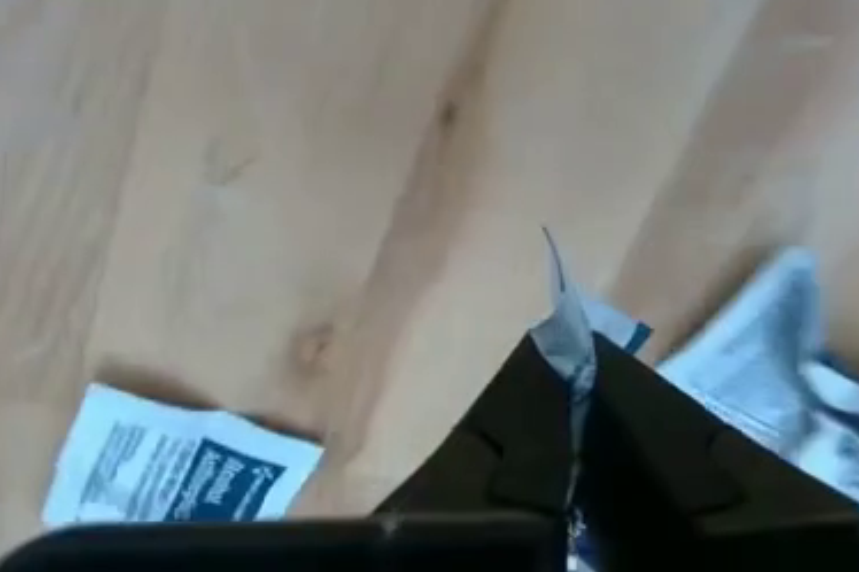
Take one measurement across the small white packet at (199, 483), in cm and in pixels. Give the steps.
Real size ≈ 4.7 cm
Edge pixels: (63, 452), (287, 503)
Size in the image = √((287 − 63)² + (503 − 452)²) = 230 px
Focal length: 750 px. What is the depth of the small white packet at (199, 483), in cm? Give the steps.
Depth = focal length × real size / size in the image = 750 × 4.7 / 230 = 15.3 cm
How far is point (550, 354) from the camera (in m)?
0.10
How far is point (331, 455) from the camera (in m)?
0.16
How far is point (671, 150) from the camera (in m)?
0.14
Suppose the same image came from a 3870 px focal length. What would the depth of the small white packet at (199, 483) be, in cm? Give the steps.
Depth = focal length × real size / size in the image = 3870 × 4.7 / 230 = 79.1 cm
